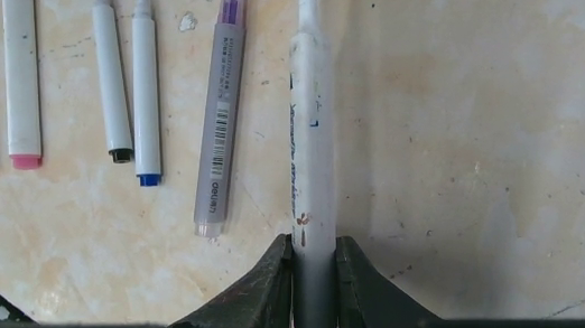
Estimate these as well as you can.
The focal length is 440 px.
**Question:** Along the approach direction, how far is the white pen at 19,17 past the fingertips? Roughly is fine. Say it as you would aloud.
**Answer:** Five inches

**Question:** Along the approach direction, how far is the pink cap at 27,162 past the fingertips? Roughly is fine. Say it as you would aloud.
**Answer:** Three inches

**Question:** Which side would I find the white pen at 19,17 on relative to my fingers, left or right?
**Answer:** Left

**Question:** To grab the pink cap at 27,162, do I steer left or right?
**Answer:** Left

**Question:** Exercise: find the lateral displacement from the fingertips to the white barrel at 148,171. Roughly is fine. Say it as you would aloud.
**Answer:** Left three inches

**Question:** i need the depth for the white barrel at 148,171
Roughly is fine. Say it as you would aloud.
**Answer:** Seven inches

